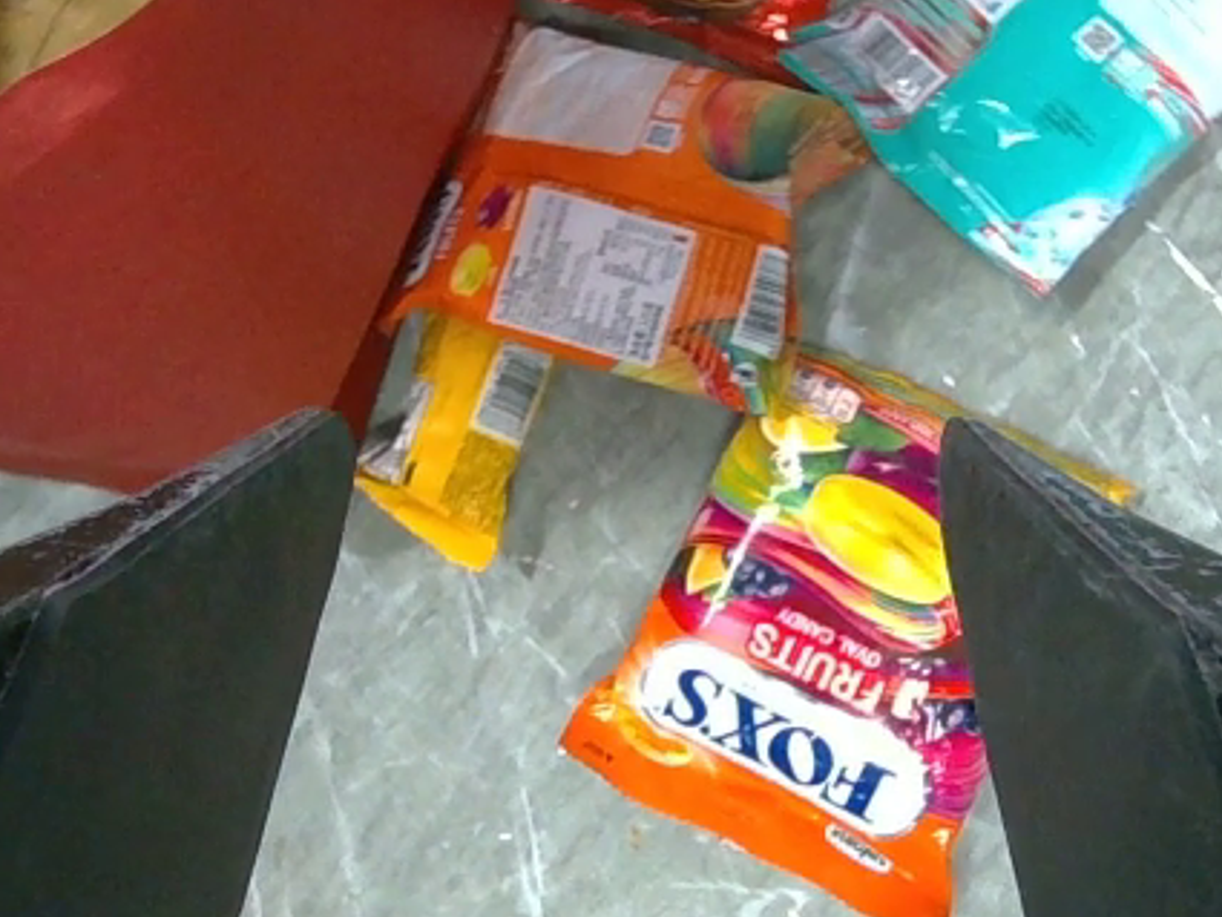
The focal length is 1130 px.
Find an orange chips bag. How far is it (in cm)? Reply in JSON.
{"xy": [608, 228], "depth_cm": 39.0}
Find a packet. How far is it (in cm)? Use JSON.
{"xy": [1073, 30], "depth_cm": 38.9}
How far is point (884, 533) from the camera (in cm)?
36.7
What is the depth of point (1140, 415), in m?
0.40
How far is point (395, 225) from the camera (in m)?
0.35
